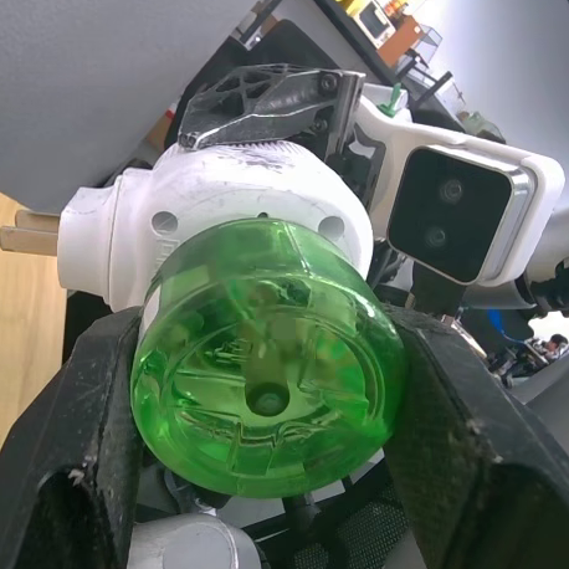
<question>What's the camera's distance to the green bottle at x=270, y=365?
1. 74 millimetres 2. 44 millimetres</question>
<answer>1.</answer>
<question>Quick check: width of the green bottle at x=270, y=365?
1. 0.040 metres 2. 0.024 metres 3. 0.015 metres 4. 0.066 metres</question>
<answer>1.</answer>
